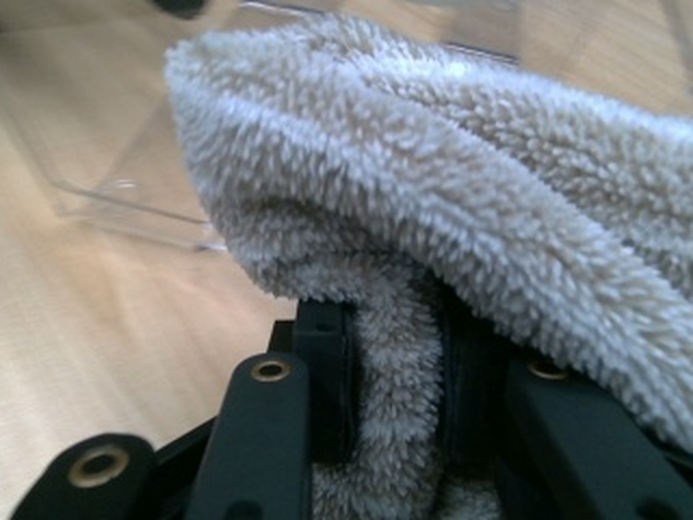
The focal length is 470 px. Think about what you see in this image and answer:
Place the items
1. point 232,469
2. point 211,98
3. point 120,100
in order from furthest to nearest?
point 120,100, point 211,98, point 232,469

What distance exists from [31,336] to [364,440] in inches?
4.05

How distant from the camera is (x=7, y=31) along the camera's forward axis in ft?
0.683

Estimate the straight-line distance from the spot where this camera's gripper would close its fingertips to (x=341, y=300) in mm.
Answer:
33

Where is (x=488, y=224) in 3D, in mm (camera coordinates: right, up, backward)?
(20, 5, -66)

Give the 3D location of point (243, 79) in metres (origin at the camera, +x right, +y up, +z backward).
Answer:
(-0.016, 0.029, -0.074)

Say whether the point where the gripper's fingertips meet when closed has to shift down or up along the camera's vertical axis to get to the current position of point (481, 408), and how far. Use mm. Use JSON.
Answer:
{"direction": "down", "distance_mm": 17}

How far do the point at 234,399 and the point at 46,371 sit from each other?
0.090m

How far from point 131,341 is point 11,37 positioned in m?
0.167

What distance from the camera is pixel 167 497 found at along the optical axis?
0.201 feet

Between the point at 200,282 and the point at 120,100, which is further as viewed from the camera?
the point at 120,100

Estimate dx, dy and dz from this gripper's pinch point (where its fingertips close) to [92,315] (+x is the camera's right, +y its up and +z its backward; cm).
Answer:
(-8.1, -0.9, -2.2)

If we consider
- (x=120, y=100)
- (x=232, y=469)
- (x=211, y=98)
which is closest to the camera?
(x=232, y=469)

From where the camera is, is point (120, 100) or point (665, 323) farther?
point (120, 100)

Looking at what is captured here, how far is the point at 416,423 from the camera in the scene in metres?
0.078

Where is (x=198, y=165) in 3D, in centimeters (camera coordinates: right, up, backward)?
(-2.5, 1.6, -7.8)

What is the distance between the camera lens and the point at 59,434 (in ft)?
0.378

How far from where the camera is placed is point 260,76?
0.243 ft

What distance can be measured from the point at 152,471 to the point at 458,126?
62 mm

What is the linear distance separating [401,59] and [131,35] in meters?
0.189

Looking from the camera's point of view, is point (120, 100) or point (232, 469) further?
point (120, 100)

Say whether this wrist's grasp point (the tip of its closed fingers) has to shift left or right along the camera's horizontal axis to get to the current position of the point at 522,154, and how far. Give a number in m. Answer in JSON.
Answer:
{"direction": "right", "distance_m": 0.020}

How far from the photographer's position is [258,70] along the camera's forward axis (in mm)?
74

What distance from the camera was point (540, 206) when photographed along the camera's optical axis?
0.067 meters

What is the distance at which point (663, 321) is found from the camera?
0.206 ft

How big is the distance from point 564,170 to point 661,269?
0.90 inches

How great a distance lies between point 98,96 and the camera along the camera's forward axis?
189 millimetres
